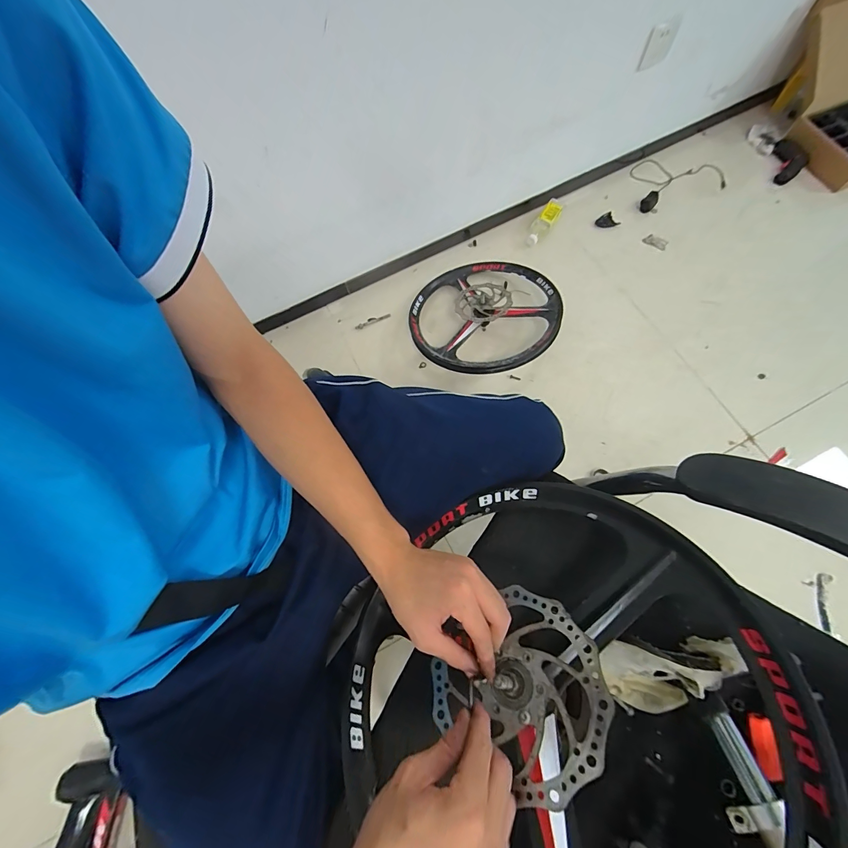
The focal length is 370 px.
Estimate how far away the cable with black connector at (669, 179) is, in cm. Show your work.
Opposite edges: (636, 207), (725, 179)
Real size ≈ 31.4 cm
Size in pixels = √((725 − 636)² + (207 − 179)²) = 93 px
Depth = focal length × real size / size in pixels = 370 × 31.4 / 93 = 124.9 cm
